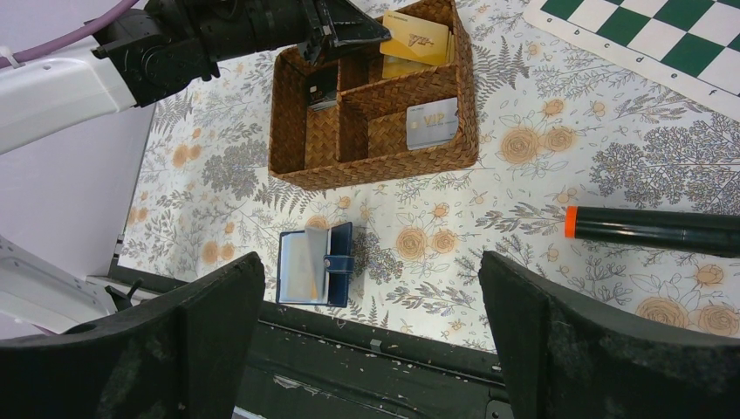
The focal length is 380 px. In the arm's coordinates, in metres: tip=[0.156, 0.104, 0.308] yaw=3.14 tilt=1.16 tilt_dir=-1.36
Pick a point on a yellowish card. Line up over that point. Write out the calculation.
Yellowish card: at (417, 44)
Where the gripper would land: (499, 286)
Offset right in the picture ~ -0.063 m
Offset up in the picture ~ 0.291 m
Picture right, in the arm's axes = (cos(yaw), sin(yaw)) = (cos(3.14), sin(3.14)) = (-1.000, 0.002)
Picture up, in the arm's axes = (-sin(yaw), cos(yaw)) = (-0.002, -1.000)
Move = offset right * picture right + offset up * picture up = -0.063 * (-1.000, 0.002) + 0.291 * (-0.002, -1.000) = (0.062, -0.291) m
Goal = tip + move = (0.156, 0.104) + (0.062, -0.291) = (0.218, -0.187) m
Length of the move = sqrt(0.062**2 + (-0.291)**2) = 0.298 m
Lined up to begin with (within 0.02 m)? 0.298 >= 0.02, so no
